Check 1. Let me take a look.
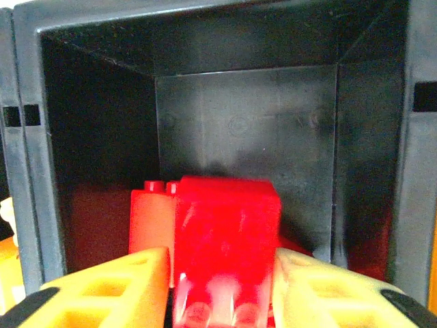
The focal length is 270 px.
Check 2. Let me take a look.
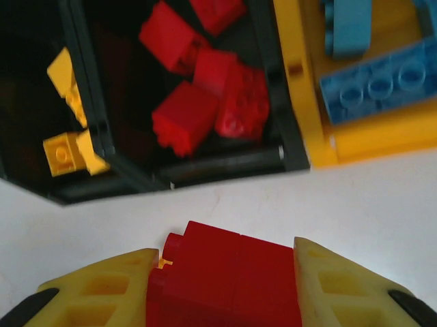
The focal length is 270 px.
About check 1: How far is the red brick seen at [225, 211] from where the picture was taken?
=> 77 millimeters.
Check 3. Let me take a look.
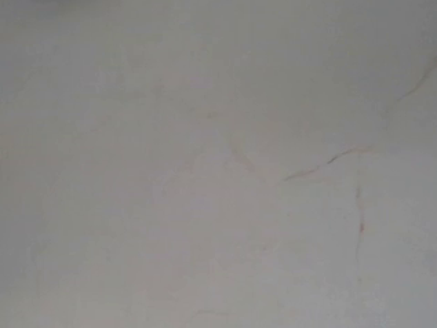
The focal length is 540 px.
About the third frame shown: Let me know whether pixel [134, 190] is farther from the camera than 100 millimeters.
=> Yes.
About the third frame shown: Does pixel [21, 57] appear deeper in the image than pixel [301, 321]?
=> Yes.
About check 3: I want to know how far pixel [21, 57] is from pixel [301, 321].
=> 312 millimeters.
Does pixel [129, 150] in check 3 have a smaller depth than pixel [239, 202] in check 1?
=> No.
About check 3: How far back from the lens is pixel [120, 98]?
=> 351 millimeters.
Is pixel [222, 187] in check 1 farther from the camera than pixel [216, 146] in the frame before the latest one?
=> No.
